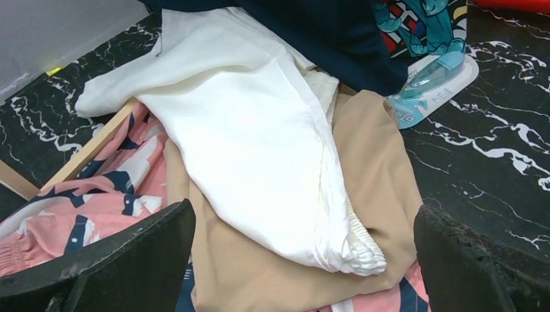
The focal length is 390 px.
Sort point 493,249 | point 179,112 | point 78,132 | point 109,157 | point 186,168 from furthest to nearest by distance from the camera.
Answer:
point 78,132
point 109,157
point 179,112
point 186,168
point 493,249

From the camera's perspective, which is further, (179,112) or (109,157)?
(109,157)

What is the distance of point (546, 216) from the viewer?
34.7 cm

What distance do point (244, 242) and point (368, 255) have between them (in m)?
0.112

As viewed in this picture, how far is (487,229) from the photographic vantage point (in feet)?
1.158

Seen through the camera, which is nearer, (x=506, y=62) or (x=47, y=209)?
(x=47, y=209)

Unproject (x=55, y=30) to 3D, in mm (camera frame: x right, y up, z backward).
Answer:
(-349, 200, -647)

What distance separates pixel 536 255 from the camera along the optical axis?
0.329 meters

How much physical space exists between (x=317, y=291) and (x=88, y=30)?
23.24 inches

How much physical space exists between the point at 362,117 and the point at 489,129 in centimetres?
15.2

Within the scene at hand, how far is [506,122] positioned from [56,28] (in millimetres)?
675

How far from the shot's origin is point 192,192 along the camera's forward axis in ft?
1.250

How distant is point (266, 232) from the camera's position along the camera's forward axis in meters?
0.334

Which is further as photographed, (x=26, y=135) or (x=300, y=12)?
(x=26, y=135)

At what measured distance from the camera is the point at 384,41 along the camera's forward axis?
20.09 inches

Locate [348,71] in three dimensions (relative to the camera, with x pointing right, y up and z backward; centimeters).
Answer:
(8.9, 10.1, -45.8)

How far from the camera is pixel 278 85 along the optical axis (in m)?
0.430

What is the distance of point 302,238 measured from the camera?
318 mm

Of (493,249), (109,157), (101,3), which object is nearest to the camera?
(493,249)

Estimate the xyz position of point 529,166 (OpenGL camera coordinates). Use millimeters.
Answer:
(269, -11, -382)

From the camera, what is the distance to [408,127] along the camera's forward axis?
1.446 feet

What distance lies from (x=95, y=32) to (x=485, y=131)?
24.69 inches

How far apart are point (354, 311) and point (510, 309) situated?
271mm
